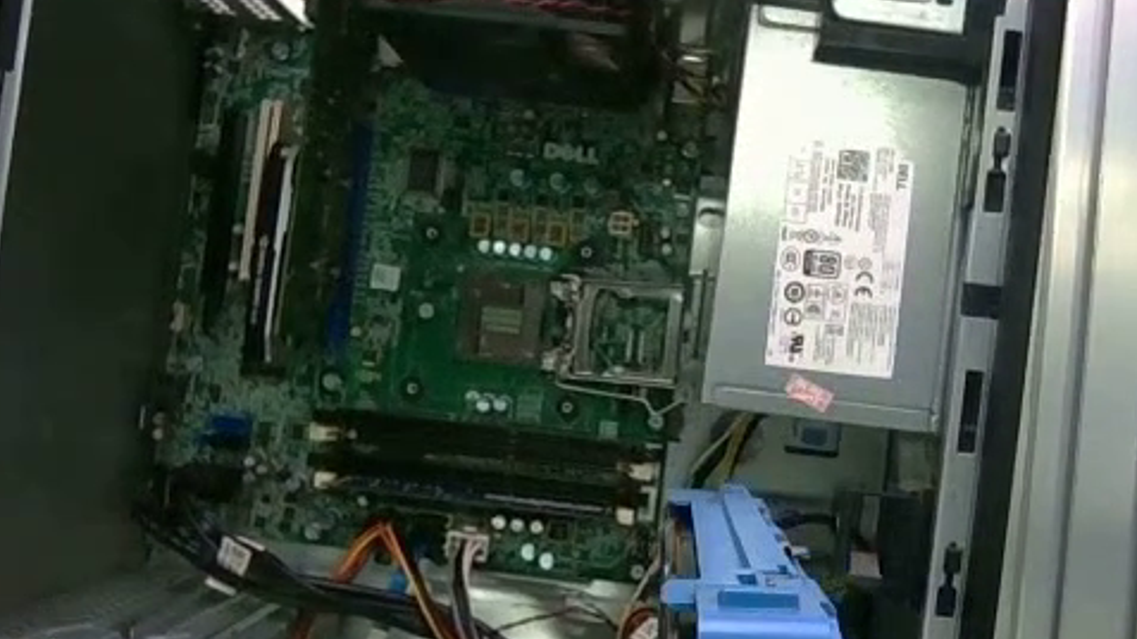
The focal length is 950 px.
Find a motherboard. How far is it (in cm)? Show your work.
Location: (435, 296)
Edge pixels: (182, 257), (683, 341)
Apparent size = √((683 - 182)² + (341 - 257)²) = 508 px
Actual size ≈ 24.4 cm
Distance from the camera = focal length × actual size / apparent size = 950 × 24.4 / 508 = 45.6 cm
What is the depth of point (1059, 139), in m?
0.48
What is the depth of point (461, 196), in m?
0.45
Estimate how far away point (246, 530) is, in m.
0.45
